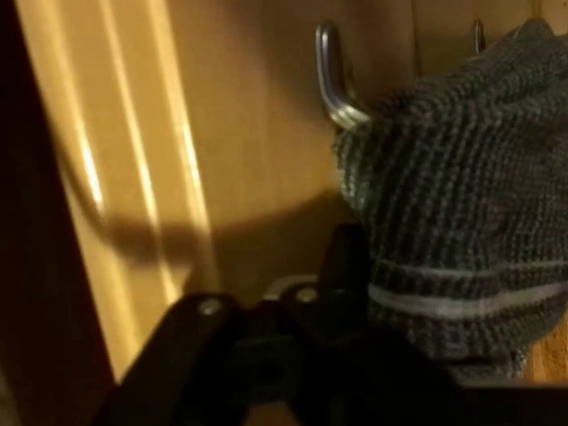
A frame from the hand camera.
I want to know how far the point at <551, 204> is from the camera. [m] 0.181 m from the camera.
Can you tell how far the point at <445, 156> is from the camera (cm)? Roughly 14.4 cm.
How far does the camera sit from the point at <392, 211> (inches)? Depth: 5.8 in.
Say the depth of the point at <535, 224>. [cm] The camera is 17.4 cm from the point at <535, 224>.
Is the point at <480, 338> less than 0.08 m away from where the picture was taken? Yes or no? No.
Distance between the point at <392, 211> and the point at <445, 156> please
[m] Somewhere around 0.019 m.
